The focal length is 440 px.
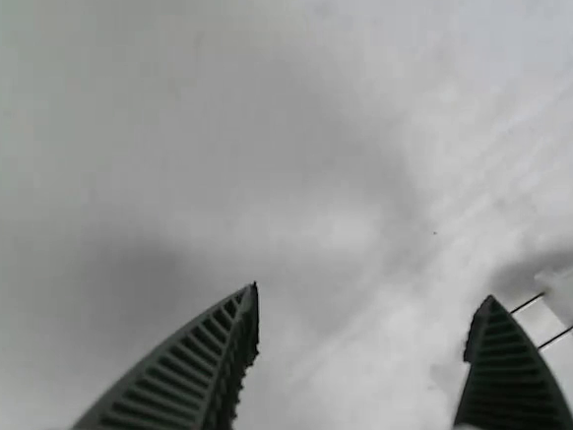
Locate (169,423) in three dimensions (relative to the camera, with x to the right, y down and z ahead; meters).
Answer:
(-0.021, 0.038, 0.081)

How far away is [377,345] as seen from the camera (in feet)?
0.49

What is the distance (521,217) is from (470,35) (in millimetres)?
60

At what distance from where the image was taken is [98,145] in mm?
143

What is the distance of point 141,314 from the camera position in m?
0.15

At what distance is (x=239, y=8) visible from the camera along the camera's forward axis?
138mm

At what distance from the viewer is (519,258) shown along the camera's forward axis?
146 mm

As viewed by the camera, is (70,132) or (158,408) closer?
(158,408)

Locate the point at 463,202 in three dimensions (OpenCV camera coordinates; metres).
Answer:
(0.057, -0.004, 0.144)

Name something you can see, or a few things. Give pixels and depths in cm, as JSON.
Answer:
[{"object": "pronged plug", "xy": [572, 296], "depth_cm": 13.7}]

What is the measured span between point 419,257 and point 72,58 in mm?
127

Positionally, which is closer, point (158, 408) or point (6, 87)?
point (158, 408)

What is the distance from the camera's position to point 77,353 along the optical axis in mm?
151

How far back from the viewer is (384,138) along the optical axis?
0.465 feet

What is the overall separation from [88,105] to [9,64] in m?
0.03

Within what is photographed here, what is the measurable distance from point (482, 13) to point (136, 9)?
106mm

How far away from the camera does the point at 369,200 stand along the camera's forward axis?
144 mm
